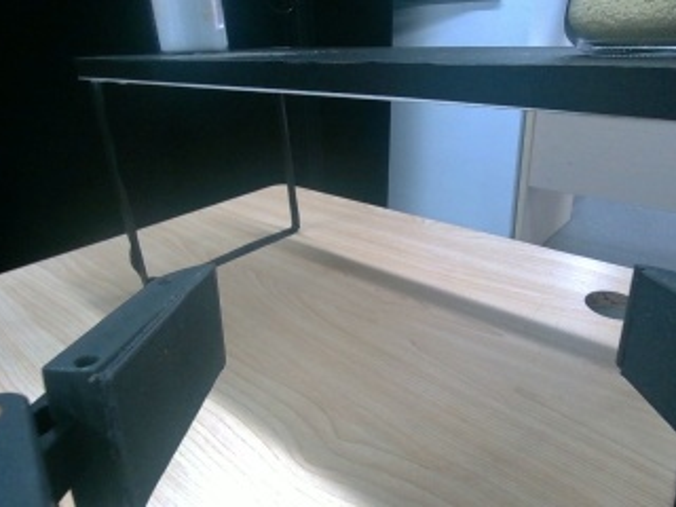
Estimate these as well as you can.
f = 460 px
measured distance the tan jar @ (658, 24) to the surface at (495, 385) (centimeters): 29
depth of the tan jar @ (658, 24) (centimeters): 23
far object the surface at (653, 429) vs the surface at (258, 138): surface at (258, 138)
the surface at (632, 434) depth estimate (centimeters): 33
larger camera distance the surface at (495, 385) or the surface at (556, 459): surface at (495, 385)
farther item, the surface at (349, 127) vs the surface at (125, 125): surface at (349, 127)
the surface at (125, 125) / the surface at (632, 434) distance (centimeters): 140
